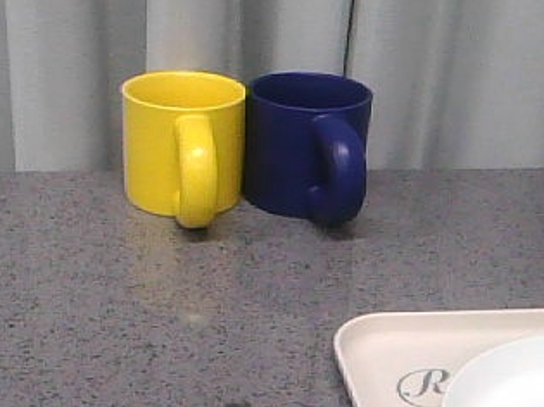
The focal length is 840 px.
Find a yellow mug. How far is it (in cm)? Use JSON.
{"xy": [180, 114], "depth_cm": 55.8}
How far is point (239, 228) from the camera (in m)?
0.587
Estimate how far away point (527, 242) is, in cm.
58.0
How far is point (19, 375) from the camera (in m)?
0.433
